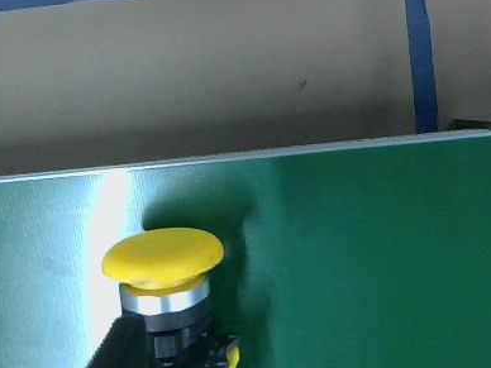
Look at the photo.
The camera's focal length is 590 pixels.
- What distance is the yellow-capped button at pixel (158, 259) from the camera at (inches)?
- 7.7 in.
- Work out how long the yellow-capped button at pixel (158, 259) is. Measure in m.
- 0.040 m.
